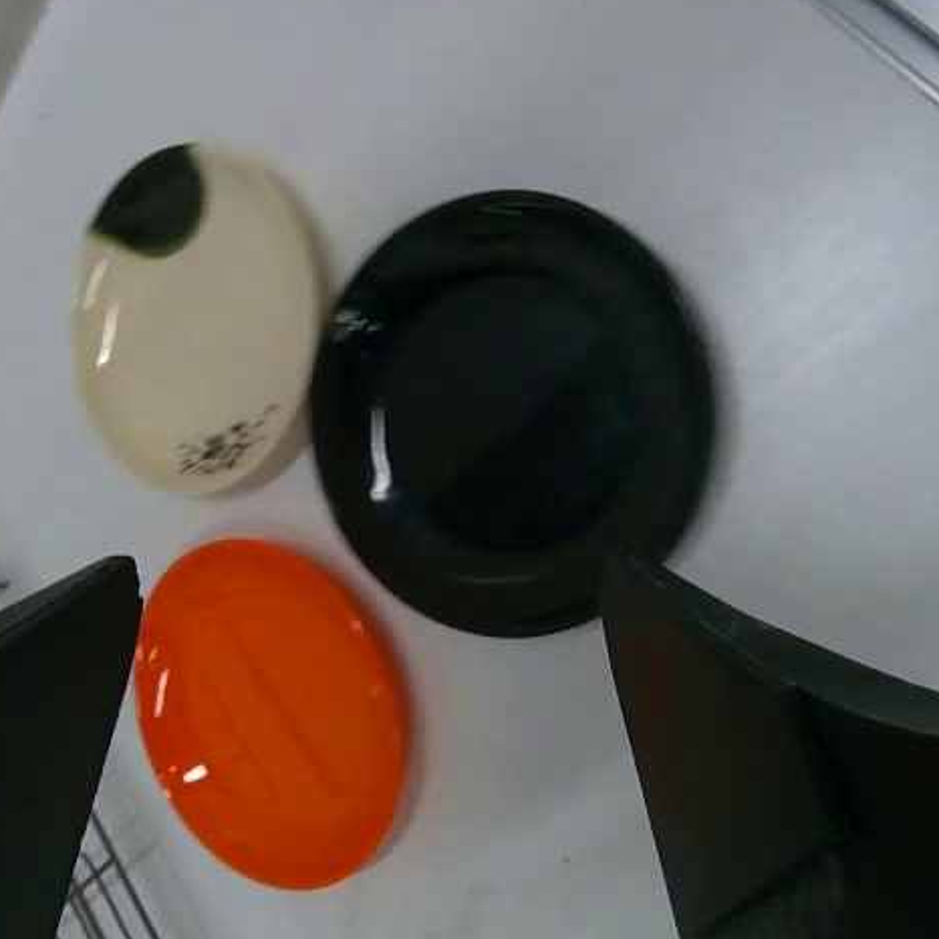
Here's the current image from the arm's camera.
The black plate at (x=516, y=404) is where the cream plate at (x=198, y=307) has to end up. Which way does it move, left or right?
right
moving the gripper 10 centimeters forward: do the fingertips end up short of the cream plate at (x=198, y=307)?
yes
